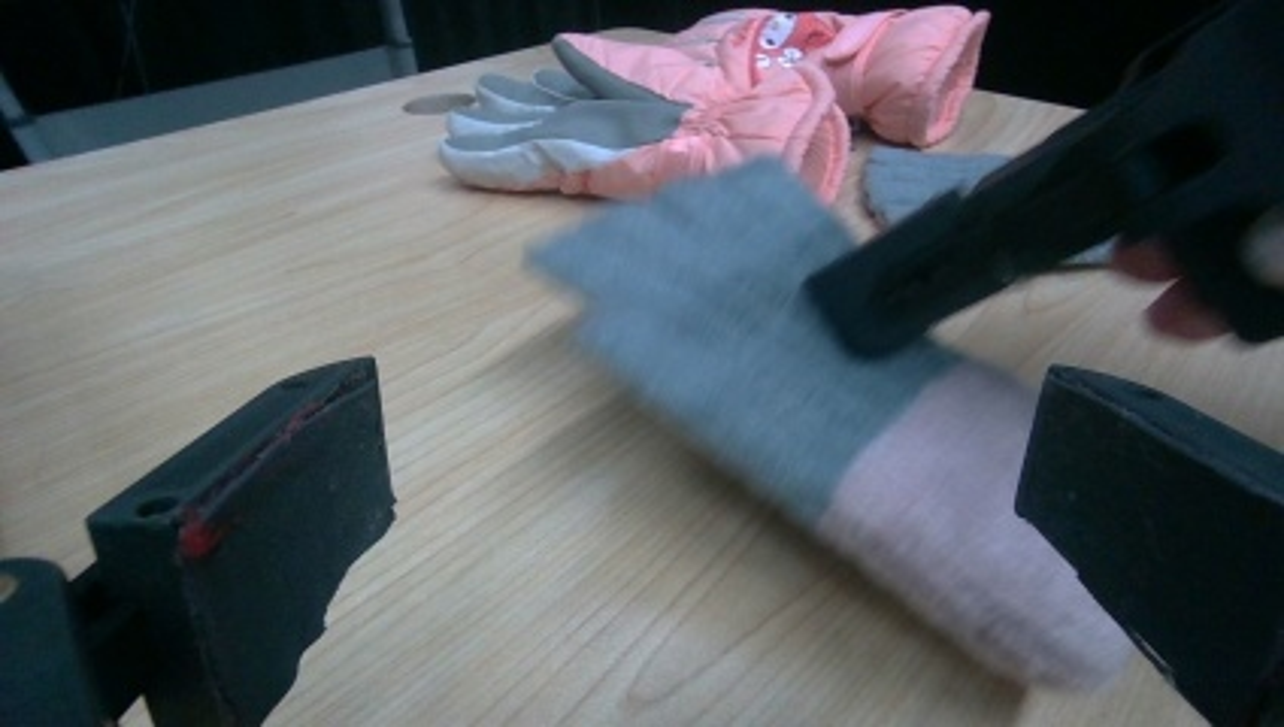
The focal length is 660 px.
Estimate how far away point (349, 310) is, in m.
0.24
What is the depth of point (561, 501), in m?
0.17
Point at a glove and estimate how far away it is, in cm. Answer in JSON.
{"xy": [728, 331], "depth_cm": 17.1}
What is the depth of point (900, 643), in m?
0.14
